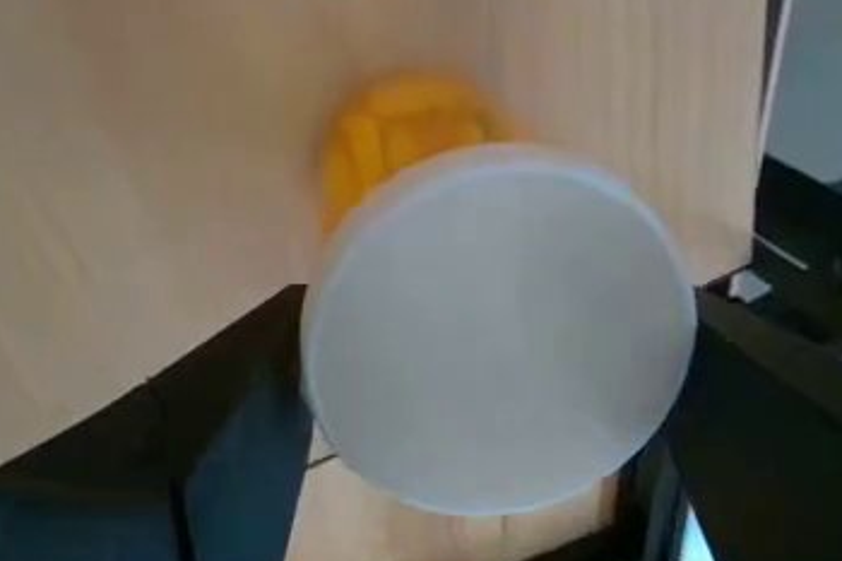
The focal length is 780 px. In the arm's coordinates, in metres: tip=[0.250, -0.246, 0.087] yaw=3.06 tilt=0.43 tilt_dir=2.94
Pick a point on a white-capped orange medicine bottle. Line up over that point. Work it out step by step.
White-capped orange medicine bottle: pixel (499, 335)
Where the gripper would land: (481, 314)
Gap right in the picture ≈ -0.009 m (measured parallel to the ground, though from here the point appears right of the landing spot)
Gap up in the picture ≈ 0.010 m (measured parallel to the ground, though from here the point appears below the landing spot)
Picture right, in the arm's axes = (cos(yaw), sin(yaw)) = (cos(3.06), sin(3.06)) = (-0.997, 0.082)
Picture up, in the arm's axes = (-sin(yaw), cos(yaw)) = (-0.082, -0.997)
Move = gap right × picture right + gap up × picture up = -0.009 × (-0.997, 0.082) + 0.010 × (-0.082, -0.997) = (0.008, -0.011) m
Target = tip + move = (0.250, -0.246) + (0.008, -0.011) = (0.258, -0.257) m
Length of the move = √(0.008² + (-0.011)²) = 0.014 m
Already lined up (within 0.02 m)? 0.014 < 0.02, so yes
